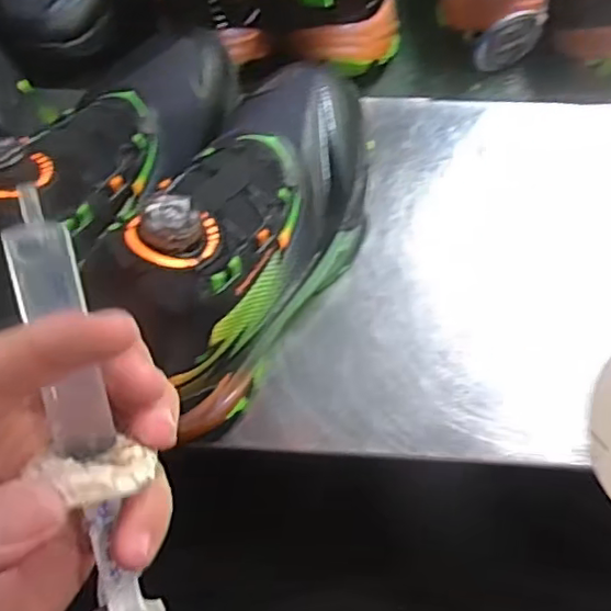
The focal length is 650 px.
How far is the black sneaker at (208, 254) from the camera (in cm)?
35.4
